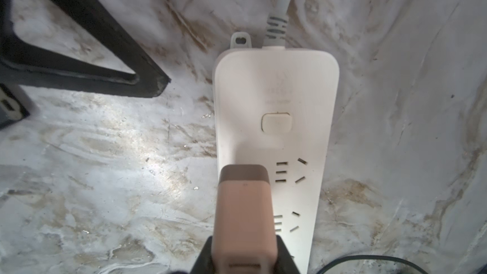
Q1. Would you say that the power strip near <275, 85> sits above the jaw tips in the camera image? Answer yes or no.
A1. Yes

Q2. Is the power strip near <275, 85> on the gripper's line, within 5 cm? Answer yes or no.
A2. No

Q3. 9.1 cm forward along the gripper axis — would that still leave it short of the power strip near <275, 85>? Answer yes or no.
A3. No

